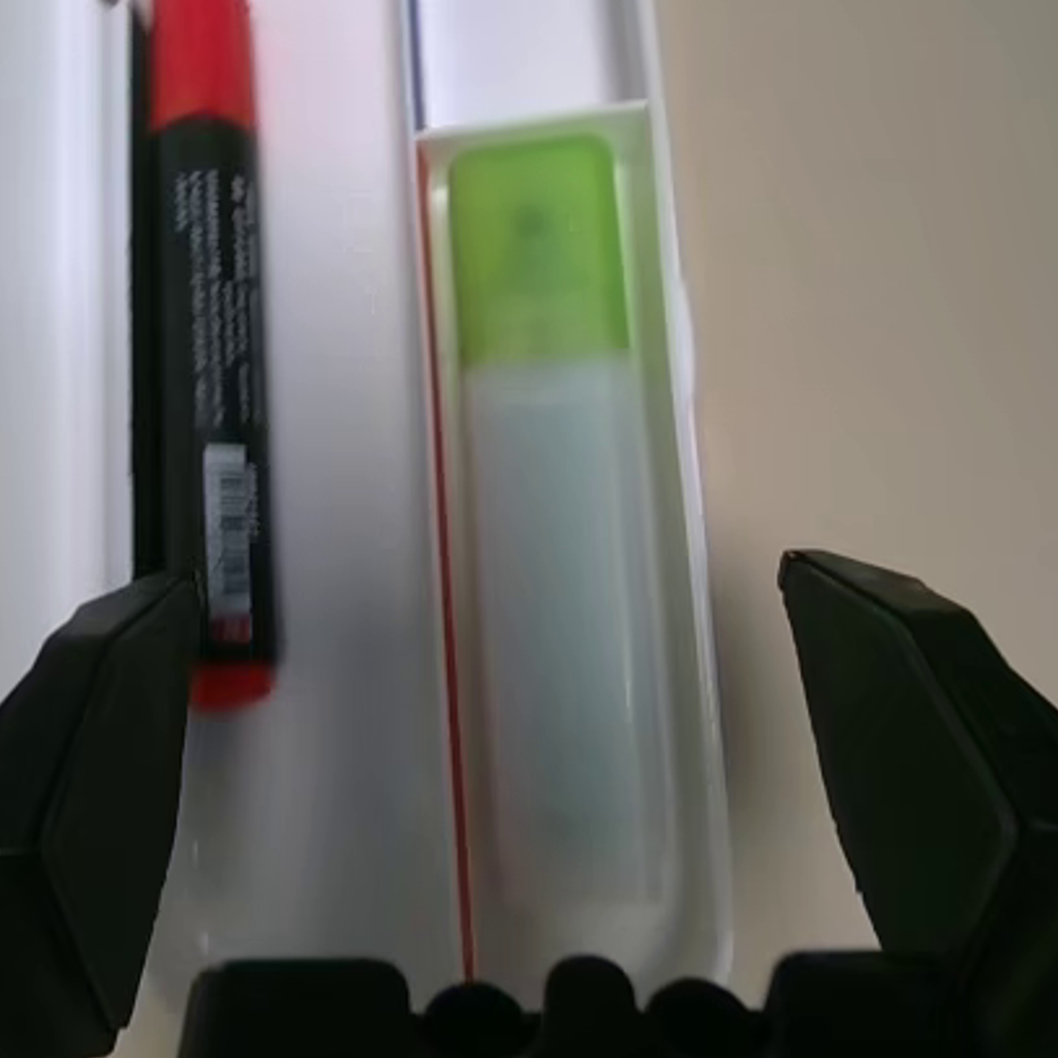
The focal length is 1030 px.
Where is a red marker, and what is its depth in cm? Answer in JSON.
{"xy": [217, 466], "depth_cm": 15.4}
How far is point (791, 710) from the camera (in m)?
0.15
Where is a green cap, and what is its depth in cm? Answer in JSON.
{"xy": [534, 204], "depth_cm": 15.5}
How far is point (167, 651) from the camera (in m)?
0.11
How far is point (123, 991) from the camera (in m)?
0.09
